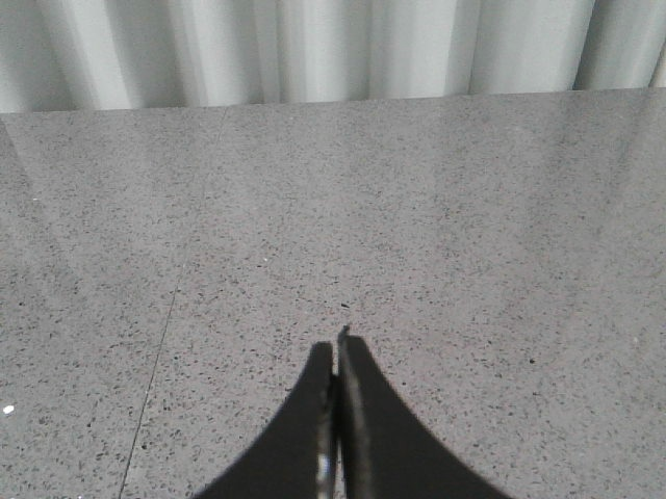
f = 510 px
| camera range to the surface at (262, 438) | 3.0 inches |
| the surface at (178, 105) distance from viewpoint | 26.5 inches |
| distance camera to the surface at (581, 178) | 19.6 inches |
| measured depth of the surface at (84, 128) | 23.6 inches |
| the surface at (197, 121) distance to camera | 24.0 inches |
